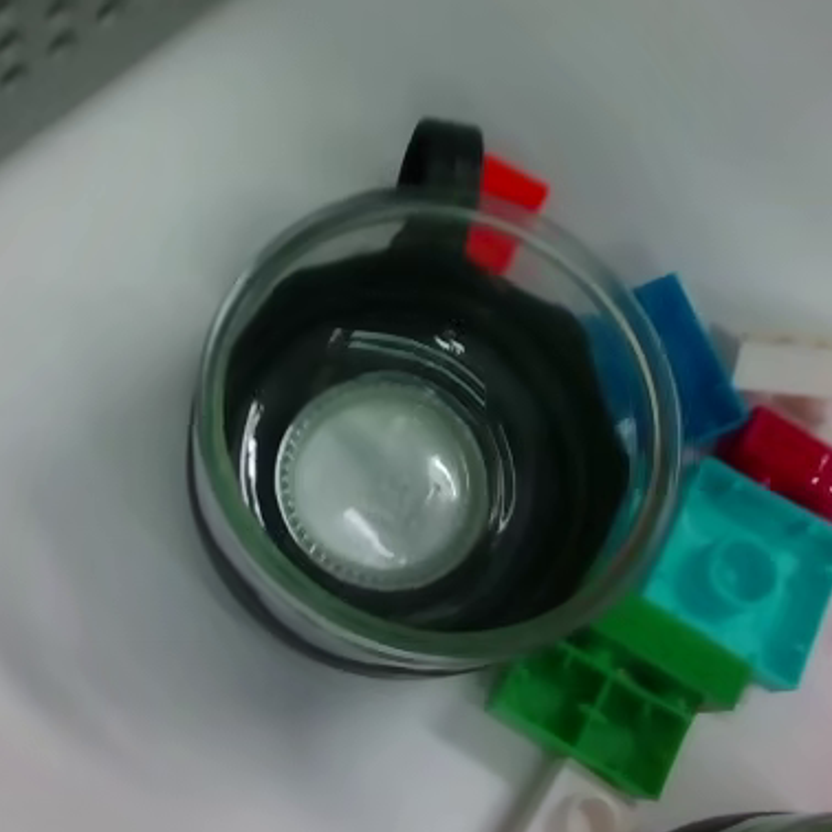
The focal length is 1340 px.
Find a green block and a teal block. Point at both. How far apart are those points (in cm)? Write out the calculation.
Green block: at (604, 709), depth ≈ 23.1 cm
Teal block: at (747, 571), depth ≈ 24.5 cm
Offset in the image plane ≈ 3.6 cm
Depth offset = 24.5 − 23.1 = 1.4 cm
Straight-line distance = √(offset in the image plane² + depth offset²) = √(3.6² + 1.4²) = 3.9 cm
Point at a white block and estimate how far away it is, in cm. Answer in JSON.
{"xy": [771, 362], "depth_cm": 25.2}
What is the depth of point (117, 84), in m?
0.255
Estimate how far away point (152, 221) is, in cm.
25.1
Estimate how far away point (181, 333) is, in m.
0.246
